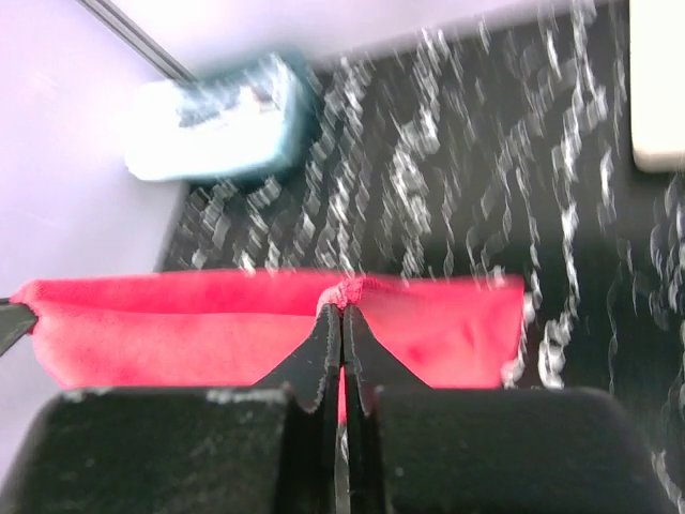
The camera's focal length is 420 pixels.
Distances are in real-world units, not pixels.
Q: How much distance lies between the spot at pixel <71, 336> and the spot at pixel <79, 214>, point to point? Roughly is fine.
A: My estimate is 605 mm.
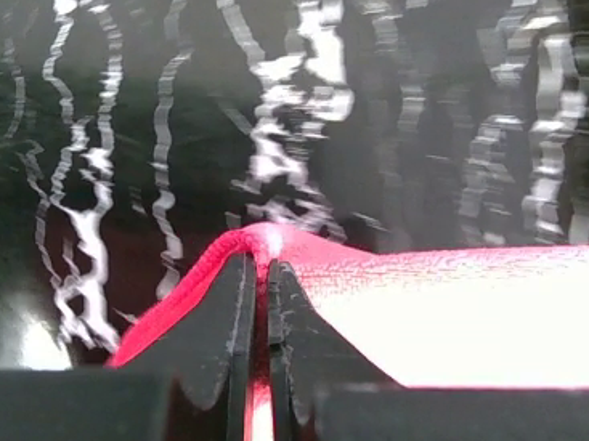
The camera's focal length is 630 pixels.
Q: How much distance lies between the spot at pixel <264, 47> and the spot at pixel <533, 113>, point to point? Roughly is fine.
A: My estimate is 217 mm.
